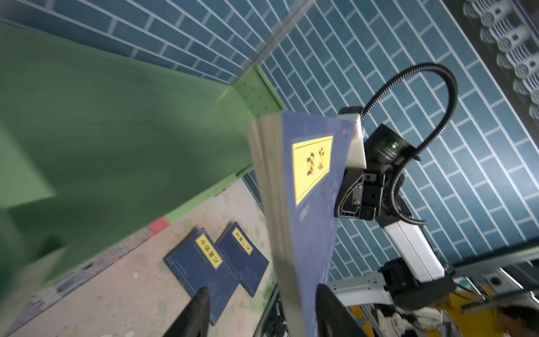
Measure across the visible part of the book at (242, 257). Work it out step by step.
Actual size ~ 18.7 cm
Endpoints: (223, 234), (260, 280)
Size in pixels = sqrt((260 - 223)**2 + (280 - 234)**2) = 59 px
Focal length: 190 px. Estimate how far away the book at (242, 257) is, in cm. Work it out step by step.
Distance = focal length * actual size / size in pixels = 190 * 18.7 / 59 = 60.2 cm
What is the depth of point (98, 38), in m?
0.398
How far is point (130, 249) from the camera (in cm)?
27.8
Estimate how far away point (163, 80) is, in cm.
28.6
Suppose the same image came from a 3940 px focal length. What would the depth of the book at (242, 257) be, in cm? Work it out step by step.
Distance = focal length * actual size / size in pixels = 3940 * 18.7 / 59 = 1248.8 cm
